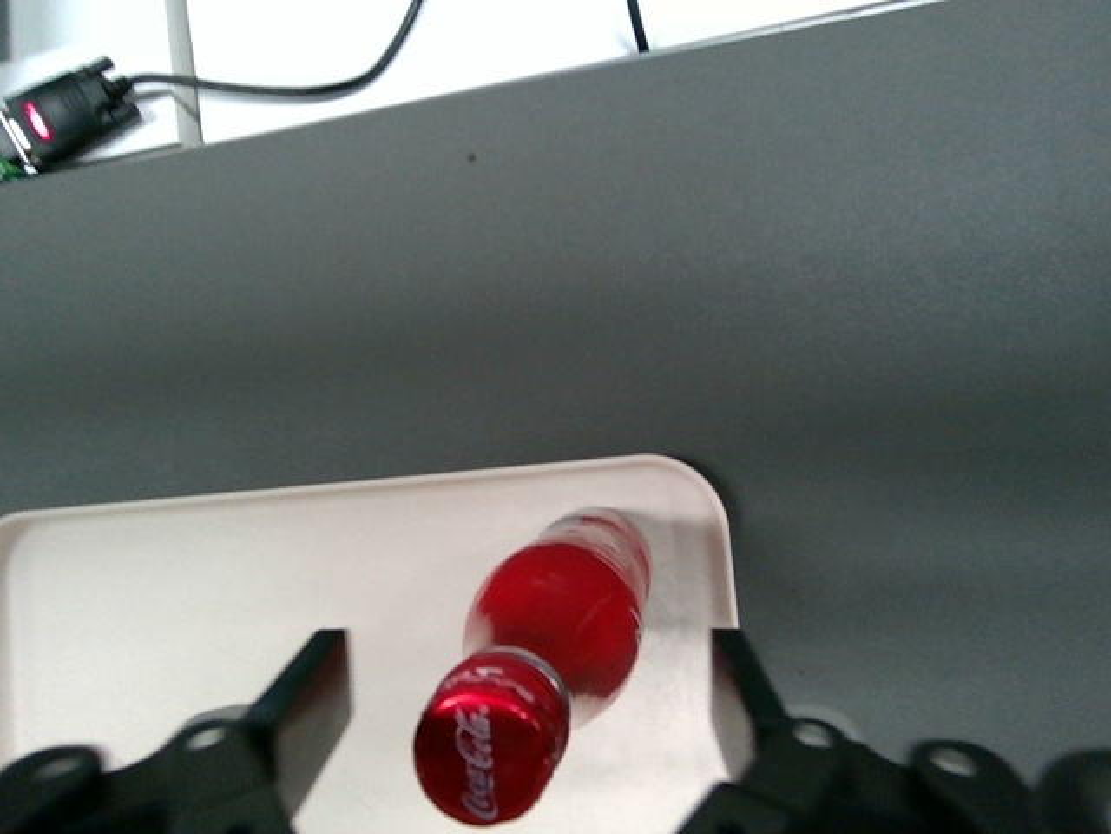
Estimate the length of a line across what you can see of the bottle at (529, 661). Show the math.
Real size ~ 4.4 cm
Opposite edges: (465, 632), (613, 699)
Apparent size = sqrt((613 - 465)**2 + (699 - 632)**2) = 162 px
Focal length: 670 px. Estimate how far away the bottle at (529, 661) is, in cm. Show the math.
Distance from the camera = focal length * real size / apparent size = 670 * 4.4 / 162 = 18.2 cm
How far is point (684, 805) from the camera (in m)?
0.296
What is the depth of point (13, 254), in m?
0.352
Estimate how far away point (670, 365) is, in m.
0.305
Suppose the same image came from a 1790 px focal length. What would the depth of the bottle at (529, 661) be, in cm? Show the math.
Distance from the camera = focal length * real size / apparent size = 1790 * 4.4 / 162 = 48.6 cm
